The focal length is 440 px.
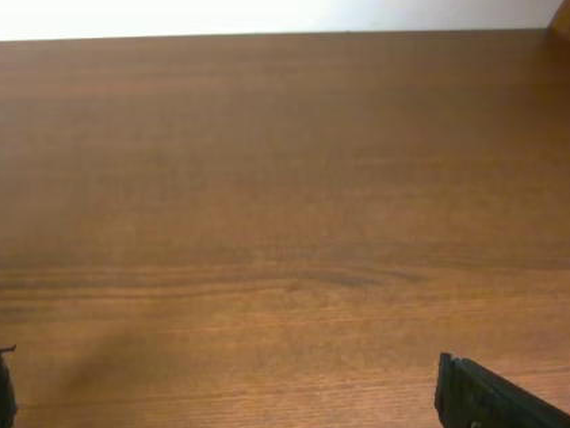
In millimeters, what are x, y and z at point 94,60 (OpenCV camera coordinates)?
(-237, -191, 520)

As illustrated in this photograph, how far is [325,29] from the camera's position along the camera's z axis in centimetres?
63.5

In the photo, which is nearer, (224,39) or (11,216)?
(11,216)

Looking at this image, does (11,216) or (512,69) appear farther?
(512,69)

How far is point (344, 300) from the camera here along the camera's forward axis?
1.043 ft

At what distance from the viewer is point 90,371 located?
25.6cm

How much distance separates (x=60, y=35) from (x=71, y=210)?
33.8 centimetres

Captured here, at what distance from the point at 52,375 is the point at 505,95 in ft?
1.81

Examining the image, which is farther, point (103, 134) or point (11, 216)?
point (103, 134)

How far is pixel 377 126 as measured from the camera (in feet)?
1.57

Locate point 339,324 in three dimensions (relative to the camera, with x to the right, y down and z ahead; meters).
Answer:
(0.036, 0.075, 0.304)

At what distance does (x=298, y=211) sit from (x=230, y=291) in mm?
99

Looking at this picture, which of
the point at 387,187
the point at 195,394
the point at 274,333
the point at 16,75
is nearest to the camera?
the point at 195,394

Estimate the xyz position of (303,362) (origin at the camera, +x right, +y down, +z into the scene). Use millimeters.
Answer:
(11, 94, 281)

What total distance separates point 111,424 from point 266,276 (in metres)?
0.14

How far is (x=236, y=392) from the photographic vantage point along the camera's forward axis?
262 millimetres

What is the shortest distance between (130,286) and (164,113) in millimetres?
222

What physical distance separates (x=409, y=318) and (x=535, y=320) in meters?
0.09

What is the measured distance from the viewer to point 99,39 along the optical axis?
0.56m

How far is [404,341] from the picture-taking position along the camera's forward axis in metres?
0.30

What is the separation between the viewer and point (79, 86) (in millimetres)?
478

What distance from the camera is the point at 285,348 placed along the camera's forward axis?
28.5 cm

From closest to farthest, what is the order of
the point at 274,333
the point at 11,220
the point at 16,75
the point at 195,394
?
the point at 195,394
the point at 274,333
the point at 11,220
the point at 16,75
